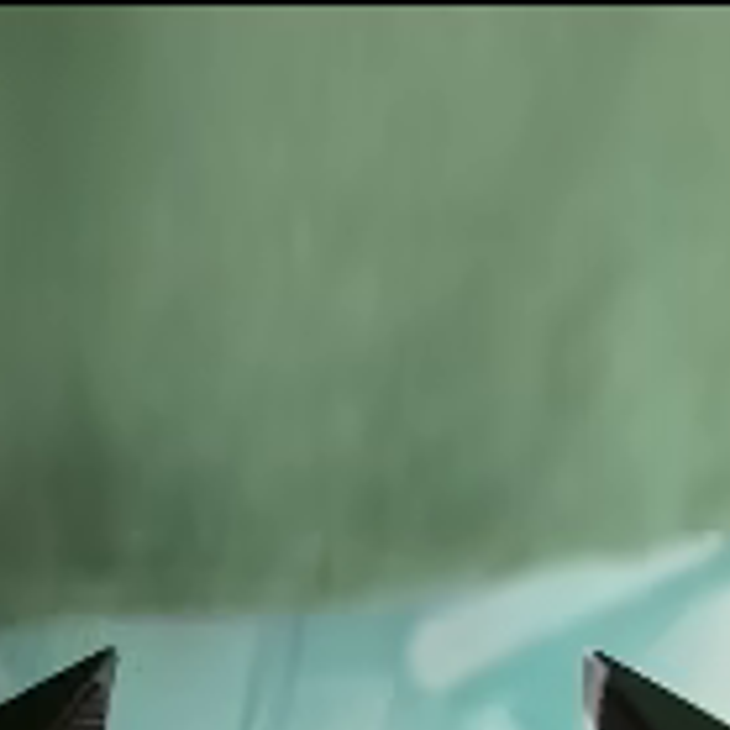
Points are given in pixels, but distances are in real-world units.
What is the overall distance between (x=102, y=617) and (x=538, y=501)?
86 millimetres

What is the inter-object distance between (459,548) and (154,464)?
0.217ft

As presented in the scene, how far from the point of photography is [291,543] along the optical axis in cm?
20.9

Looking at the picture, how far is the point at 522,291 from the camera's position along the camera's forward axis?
0.717ft

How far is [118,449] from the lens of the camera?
0.612 ft

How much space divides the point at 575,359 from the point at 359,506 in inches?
1.93

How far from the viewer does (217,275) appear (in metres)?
0.186

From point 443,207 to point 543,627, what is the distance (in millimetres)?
93

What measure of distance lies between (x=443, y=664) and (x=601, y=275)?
0.079m

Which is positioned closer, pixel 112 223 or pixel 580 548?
pixel 112 223

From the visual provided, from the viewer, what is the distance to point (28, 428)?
178 mm

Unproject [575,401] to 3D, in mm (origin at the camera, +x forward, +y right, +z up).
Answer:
(234, 39, -7)

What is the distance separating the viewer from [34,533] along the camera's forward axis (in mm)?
183

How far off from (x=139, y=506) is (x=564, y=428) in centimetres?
8.4

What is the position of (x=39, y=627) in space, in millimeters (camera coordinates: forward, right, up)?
(189, -49, -40)

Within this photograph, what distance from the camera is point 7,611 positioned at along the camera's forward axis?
185mm

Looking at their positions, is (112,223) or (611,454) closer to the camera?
(112,223)

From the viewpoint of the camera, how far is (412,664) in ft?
0.766

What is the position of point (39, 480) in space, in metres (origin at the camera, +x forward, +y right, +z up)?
(0.181, -0.047, -0.017)

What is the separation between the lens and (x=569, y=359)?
0.230 m
